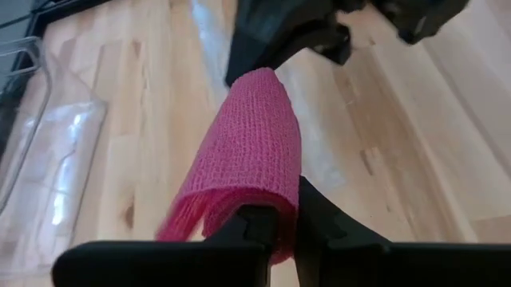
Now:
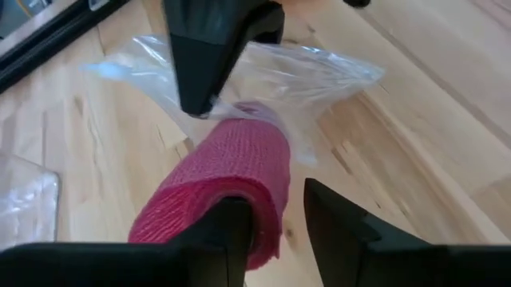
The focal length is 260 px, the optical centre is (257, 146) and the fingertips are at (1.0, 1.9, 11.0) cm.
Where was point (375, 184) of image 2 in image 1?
[390, 190]
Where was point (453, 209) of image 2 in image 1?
[451, 228]
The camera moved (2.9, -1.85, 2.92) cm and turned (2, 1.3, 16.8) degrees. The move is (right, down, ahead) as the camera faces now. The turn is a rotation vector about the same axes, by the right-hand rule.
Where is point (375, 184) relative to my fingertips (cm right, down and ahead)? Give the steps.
In image 1: (390, 190)
Lens distortion: small
With the camera's turn undone = (390, 190) rotated by (-2, -1.3, -16.8) degrees = (391, 159)
Shift in y = 159 − 184 = -25 px
Pixels from centre = 159 − 146 = 13 px
Depth = (focal length × move down − pixels from centre × move ahead) ÷ shift = (260 × (-1.85) − 13 × 2.92) ÷ (-25) = (-481 − 37.96) ÷ (-25) = -518.96 ÷ (-25) = 20.8 cm
Right of the camera = (x − centre x) × depth ÷ focal length = (375 − 257) × 20.8 ÷ 260 = 9.4 cm
Down from the camera = (y − centre y) × depth ÷ focal length = (184 − 146) × 20.8 ÷ 260 = 3.0 cm
From the fingertips = (right, down, depth) − fingertips = (9.4, 3.0, 20.8) − (1.0, 1.9, 11.0) = (8.4, 1.1, 9.8) cm
Is that point where the fingertips would close? no
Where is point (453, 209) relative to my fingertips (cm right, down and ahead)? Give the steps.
In image 1: (451, 228)
Lens distortion: small
With the camera's turn undone = (451, 228) rotated by (-2, -1.3, -16.8) degrees = (460, 178)
Shift in y = 178 − 209 = -31 px
Pixels from centre = 178 − 146 = 32 px
Depth = (focal length × move down − pixels from centre × move ahead) ÷ shift = (260 × (-1.85) − 32 × 2.92) ÷ (-31) = (-481 − 93.44) ÷ (-31) = -574.44 ÷ (-31) = 18.5 cm
Right of the camera ≈ 14.1 cm
Down from the camera ≈ 4.6 cm
From the fingertips = (right, down, depth) − fingertips = (14.1, 4.6, 18.5) − (1.0, 1.9, 11.0) = (13.1, 2.7, 7.5) cm
Is that point where the fingertips would close? no
